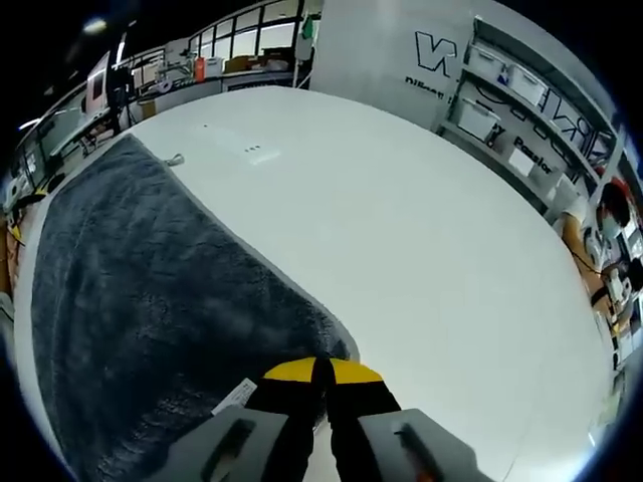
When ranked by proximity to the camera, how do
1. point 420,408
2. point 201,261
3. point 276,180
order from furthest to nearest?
point 276,180 > point 201,261 > point 420,408

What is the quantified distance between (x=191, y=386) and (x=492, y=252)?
1.111ft

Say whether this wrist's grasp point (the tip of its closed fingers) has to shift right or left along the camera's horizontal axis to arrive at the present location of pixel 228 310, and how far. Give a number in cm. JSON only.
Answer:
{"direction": "left", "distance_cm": 7.0}

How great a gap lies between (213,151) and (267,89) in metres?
0.72

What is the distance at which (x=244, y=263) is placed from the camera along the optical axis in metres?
0.14

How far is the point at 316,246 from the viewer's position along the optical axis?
0.18 meters

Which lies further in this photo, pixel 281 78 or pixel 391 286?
pixel 281 78

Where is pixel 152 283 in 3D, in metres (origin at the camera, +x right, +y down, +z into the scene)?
(-0.129, 0.020, 0.121)

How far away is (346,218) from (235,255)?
11.2 cm

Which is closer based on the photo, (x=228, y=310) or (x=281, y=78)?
(x=228, y=310)

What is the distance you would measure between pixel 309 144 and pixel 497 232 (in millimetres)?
338

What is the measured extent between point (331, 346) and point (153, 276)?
142 millimetres

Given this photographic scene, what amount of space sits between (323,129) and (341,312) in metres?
0.37

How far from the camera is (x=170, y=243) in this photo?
14.6 centimetres

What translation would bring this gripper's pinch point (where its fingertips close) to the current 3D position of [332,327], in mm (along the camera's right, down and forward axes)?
(-5, -12, -2)

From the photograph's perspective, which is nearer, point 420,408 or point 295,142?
point 420,408

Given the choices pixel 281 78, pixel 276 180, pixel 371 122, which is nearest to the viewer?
pixel 276 180

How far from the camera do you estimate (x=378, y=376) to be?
8.3cm

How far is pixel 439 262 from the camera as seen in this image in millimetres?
188

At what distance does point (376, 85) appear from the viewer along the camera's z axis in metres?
1.69

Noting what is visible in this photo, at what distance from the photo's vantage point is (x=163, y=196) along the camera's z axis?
18.3 cm

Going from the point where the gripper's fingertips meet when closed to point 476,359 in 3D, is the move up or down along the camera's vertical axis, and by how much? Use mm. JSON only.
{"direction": "down", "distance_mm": 32}

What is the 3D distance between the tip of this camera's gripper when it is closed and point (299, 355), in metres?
0.03

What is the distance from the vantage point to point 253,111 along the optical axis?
16.74 inches

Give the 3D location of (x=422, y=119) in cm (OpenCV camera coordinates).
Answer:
(86.0, -118.5, 138.4)

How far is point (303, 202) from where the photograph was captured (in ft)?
0.70

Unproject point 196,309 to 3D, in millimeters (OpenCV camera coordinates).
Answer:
(-81, 34, 116)
